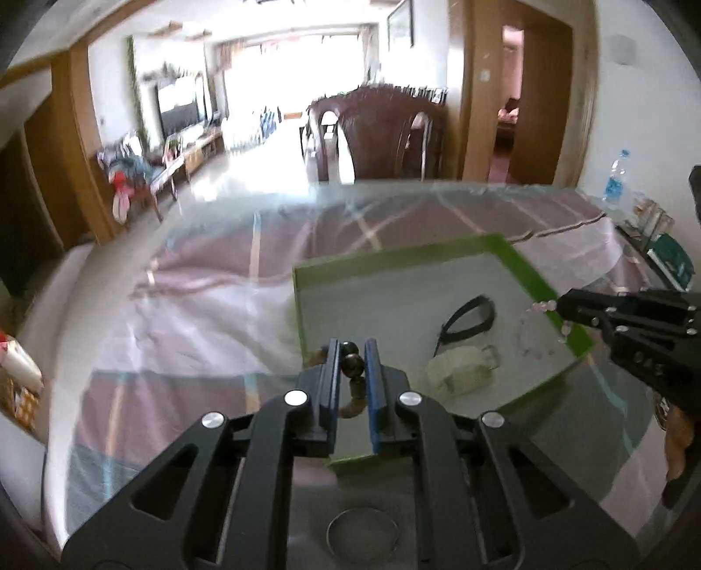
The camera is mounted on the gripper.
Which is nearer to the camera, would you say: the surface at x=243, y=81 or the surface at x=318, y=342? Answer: The surface at x=318, y=342 is closest.
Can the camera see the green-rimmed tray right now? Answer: yes
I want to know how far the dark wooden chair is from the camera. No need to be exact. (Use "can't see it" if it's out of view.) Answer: That's 820 millimeters.
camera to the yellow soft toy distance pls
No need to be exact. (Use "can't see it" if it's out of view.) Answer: can't see it
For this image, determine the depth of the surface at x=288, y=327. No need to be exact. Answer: 316 millimeters.
